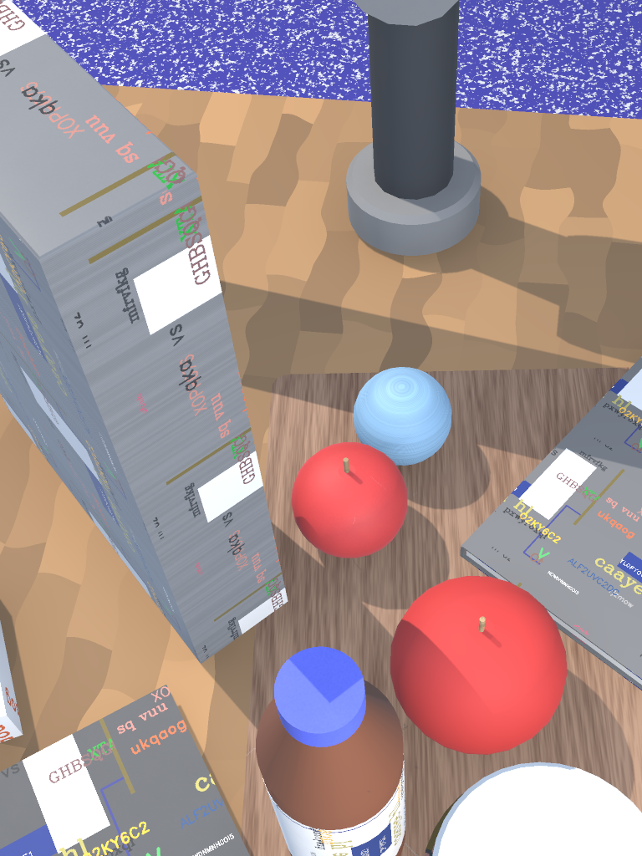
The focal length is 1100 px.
Question: Who's farther from the camera here, the ball or the box at pixel <126, 343>?
Answer: the ball

Question: What's the z-distance of the bottle from the camera? I need it in centimetres. Spell it out.
Answer: thirty-seven centimetres

Question: Check whether the width of the ball is under 2.8 centimetres. (yes/no)
Answer: no

